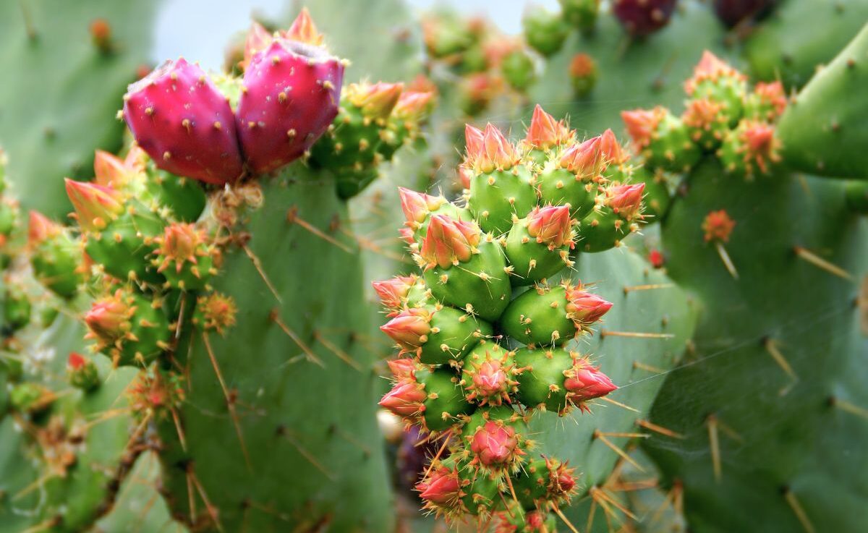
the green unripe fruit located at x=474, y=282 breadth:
1.5 inches
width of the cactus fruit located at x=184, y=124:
1.9 inches
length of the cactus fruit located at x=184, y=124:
2.7 inches
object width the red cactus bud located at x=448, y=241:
1.1 inches
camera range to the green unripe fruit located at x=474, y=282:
23.5 inches
